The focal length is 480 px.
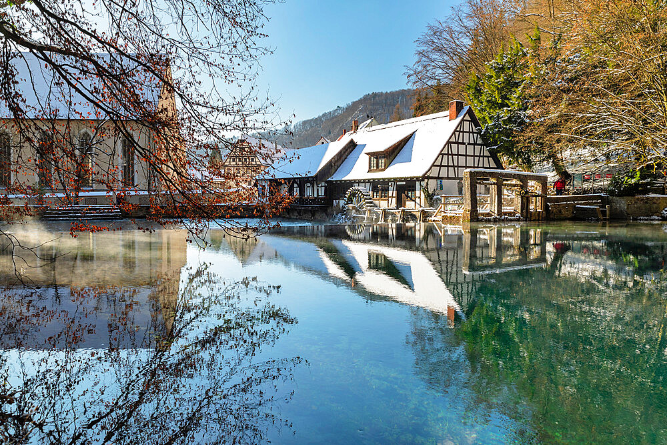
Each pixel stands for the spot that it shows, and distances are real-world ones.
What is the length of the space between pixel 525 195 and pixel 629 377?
2489 cm

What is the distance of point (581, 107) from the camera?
19781 mm

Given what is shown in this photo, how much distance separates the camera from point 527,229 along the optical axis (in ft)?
69.0

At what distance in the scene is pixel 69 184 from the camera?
744cm

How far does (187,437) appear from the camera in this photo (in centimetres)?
346

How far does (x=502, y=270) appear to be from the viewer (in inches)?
402

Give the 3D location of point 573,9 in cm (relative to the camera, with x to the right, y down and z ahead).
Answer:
(990, -881, 1984)

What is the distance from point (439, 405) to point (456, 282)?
17.0ft

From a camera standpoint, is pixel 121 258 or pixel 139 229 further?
pixel 139 229

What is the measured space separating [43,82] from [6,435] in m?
39.5

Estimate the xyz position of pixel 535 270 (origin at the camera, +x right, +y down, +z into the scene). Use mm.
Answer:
(4291, 1021, 10219)

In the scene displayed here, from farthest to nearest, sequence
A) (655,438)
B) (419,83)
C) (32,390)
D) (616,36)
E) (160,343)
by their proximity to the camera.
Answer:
(419,83) → (616,36) → (160,343) → (32,390) → (655,438)

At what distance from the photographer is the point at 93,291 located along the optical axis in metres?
8.01

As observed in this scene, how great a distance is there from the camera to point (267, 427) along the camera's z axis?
3.61 m

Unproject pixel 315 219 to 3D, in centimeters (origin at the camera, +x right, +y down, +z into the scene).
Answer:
(-124, -18, 3238)

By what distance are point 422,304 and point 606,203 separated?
92.7 feet

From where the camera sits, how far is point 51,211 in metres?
30.1

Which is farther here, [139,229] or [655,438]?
[139,229]

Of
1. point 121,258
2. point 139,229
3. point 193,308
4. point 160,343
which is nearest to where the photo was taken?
point 160,343

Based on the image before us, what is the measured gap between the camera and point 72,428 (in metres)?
3.61

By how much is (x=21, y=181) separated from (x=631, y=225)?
37.9 metres

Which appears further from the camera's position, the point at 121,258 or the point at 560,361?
the point at 121,258

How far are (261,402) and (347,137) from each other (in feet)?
129
